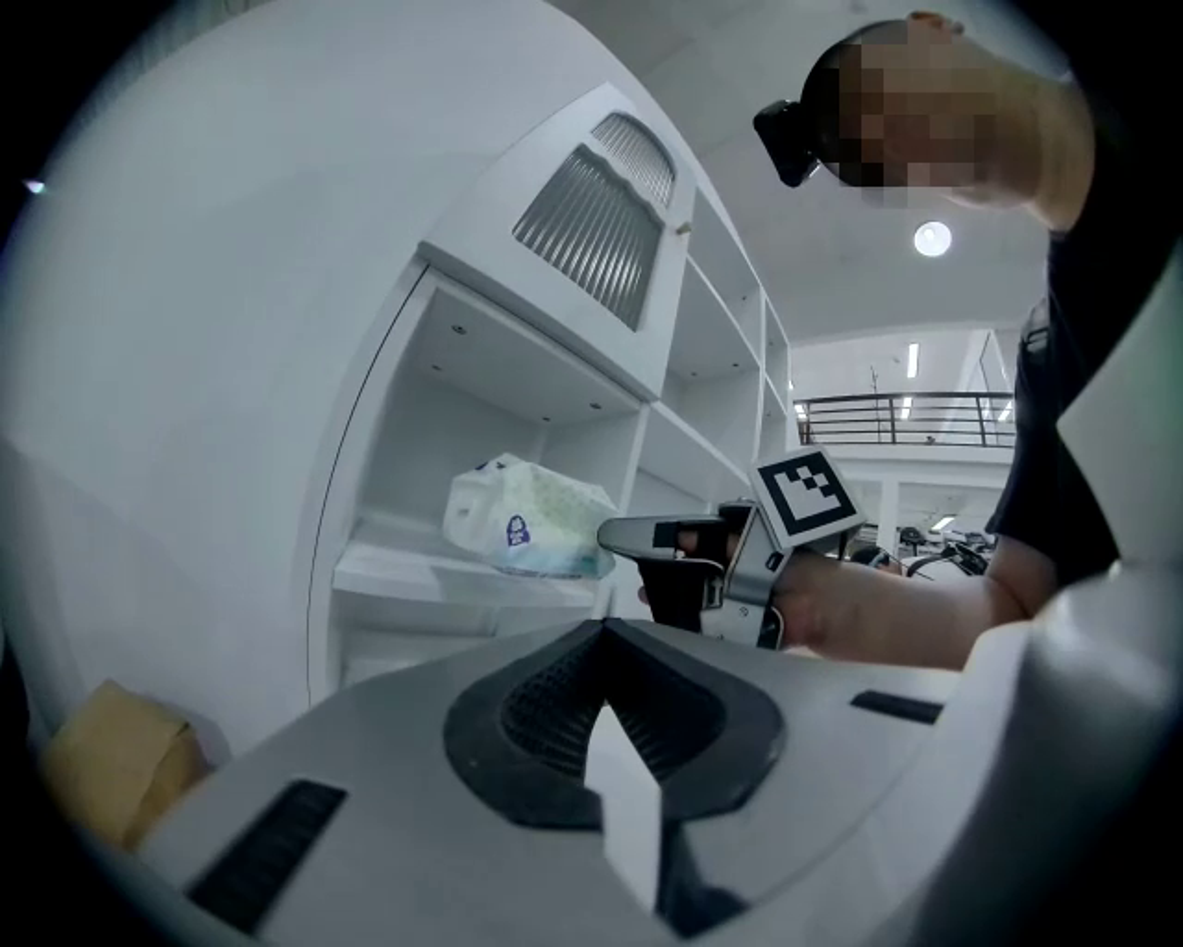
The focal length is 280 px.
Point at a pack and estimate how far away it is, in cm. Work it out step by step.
Location: (525, 516)
Opposite edges: (513, 573), (551, 470)
Apparent size = √((551 − 513)² + (573 − 470)²) = 110 px
True size ≈ 8.2 cm
Depth = focal length × true size ÷ apparent size = 280 × 8.2 ÷ 110 = 20.9 cm
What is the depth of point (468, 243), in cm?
17.9
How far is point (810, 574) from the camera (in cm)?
14.5
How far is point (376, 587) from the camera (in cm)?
16.6
